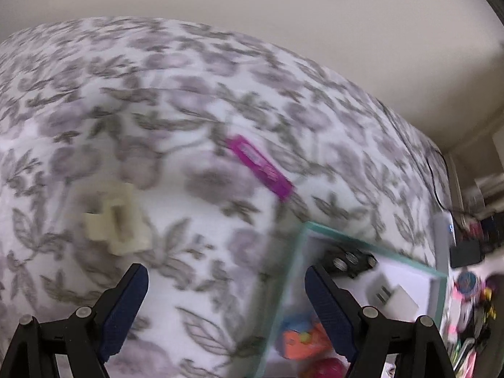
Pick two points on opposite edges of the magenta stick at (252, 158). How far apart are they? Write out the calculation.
True span: about 8.3 cm
Edge pixels: (231, 137), (290, 196)
Span in the image = sqrt((290 - 231)^2 + (196 - 137)^2) = 83 px
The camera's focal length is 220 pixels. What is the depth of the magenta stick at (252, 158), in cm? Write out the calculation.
Depth = focal length * true span / span in the image = 220 * 8.3 / 83 = 22.0 cm
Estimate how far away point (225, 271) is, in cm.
18.9
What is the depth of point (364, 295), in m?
0.199
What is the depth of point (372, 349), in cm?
4.9
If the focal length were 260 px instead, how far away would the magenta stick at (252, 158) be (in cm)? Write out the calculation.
Depth = focal length * true span / span in the image = 260 * 8.3 / 83 = 26.0 cm
